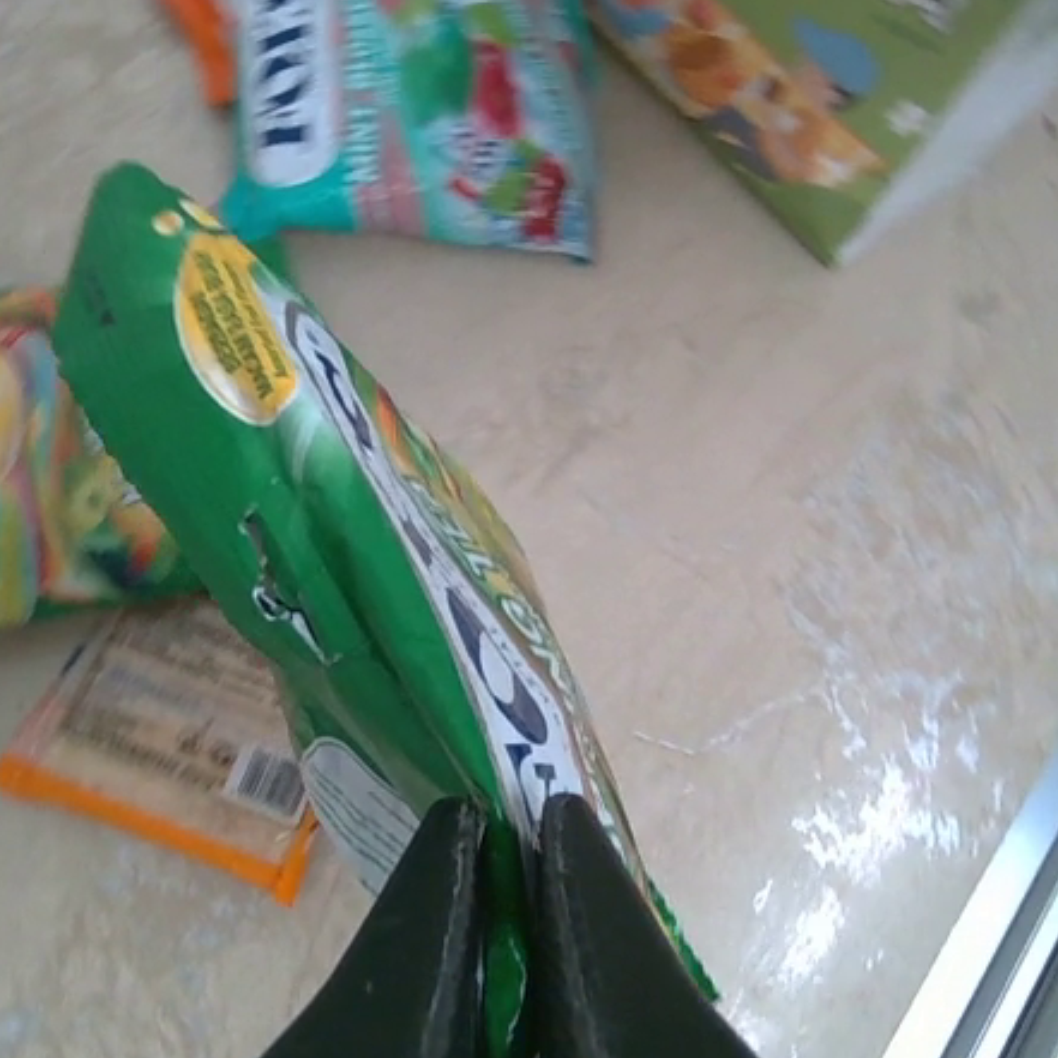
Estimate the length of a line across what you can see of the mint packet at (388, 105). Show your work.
Real size ≈ 14.0 cm
Edges: (236, 105), (586, 105)
Apparent size = 586 - 236 = 350 px
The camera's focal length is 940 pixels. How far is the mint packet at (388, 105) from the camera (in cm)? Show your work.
Depth = focal length · real size / apparent size = 940 · 14.0 / 350 = 37.6 cm
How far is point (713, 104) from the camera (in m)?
0.395
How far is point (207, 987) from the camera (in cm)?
27.5
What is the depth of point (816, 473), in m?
0.375
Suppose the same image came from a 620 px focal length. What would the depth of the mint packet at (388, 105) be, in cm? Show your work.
Depth = focal length · real size / apparent size = 620 · 14.0 / 350 = 24.8 cm
